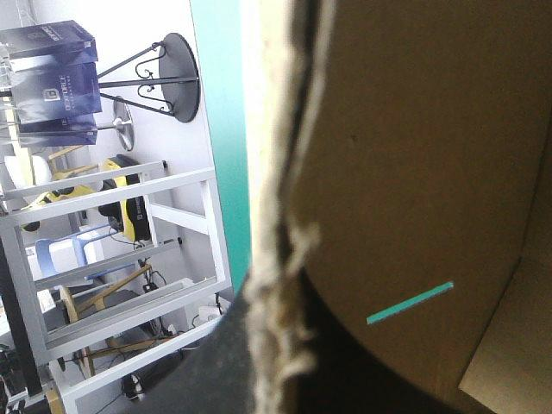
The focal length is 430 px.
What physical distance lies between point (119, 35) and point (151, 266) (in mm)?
1814

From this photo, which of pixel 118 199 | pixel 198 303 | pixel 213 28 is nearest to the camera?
pixel 213 28

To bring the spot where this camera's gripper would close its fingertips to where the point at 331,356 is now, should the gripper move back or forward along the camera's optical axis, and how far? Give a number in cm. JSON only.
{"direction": "back", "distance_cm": 4.6}

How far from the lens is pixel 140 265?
3.79m

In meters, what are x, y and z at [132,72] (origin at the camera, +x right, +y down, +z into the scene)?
(-0.879, -0.711, 2.678)

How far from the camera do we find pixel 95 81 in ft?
6.68

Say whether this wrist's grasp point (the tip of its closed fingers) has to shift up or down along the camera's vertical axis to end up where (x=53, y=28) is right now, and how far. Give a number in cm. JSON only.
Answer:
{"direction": "up", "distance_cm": 74.3}

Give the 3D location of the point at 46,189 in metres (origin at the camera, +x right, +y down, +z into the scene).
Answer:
(-1.304, 0.020, 2.475)

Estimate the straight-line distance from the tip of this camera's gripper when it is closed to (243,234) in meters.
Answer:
0.42

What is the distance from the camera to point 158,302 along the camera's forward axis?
6.521 ft

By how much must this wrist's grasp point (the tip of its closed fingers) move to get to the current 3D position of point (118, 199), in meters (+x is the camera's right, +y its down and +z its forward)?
(-0.653, 0.027, 1.686)

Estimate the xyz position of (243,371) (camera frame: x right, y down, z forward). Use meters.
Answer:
(-0.005, 0.030, 0.070)

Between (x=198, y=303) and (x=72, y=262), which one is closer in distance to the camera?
(x=198, y=303)

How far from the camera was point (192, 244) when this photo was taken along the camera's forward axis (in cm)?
273.8

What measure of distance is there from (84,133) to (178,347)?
1.17 m

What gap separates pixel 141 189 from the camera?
6.104ft

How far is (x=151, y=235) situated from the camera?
2.98 m

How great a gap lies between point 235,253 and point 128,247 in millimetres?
3178

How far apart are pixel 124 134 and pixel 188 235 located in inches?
45.60

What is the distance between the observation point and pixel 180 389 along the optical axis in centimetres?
6.5

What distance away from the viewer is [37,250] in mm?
3349

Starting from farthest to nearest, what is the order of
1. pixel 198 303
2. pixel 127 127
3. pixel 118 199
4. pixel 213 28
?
pixel 127 127 > pixel 198 303 > pixel 118 199 > pixel 213 28

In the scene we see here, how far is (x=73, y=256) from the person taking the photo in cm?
366.5

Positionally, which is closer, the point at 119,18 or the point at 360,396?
the point at 360,396

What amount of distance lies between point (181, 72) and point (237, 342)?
2400 millimetres

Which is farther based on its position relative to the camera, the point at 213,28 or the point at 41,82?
the point at 41,82

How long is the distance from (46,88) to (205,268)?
1.33 metres
